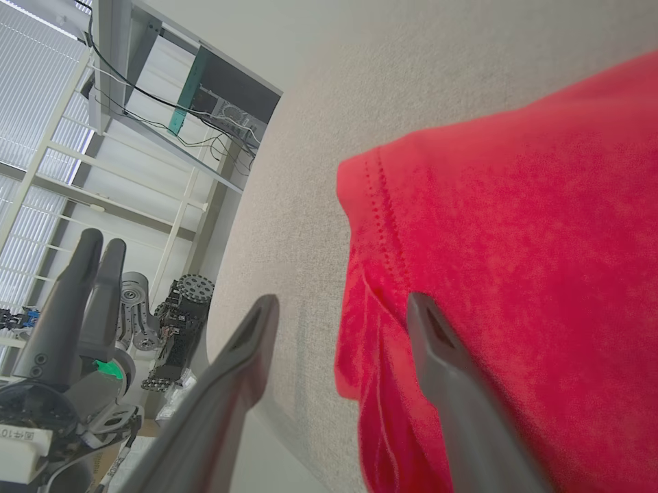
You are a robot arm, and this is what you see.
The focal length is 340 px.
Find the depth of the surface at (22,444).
14.4 centimetres.
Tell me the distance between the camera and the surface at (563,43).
12.7 centimetres.
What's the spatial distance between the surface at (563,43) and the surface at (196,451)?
17.3 centimetres.
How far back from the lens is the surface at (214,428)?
6.4 centimetres.
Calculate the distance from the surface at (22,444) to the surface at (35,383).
2.8 centimetres.
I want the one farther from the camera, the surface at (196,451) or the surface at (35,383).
The surface at (35,383).
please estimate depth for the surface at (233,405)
7.2 centimetres.
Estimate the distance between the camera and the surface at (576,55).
12.0 centimetres.
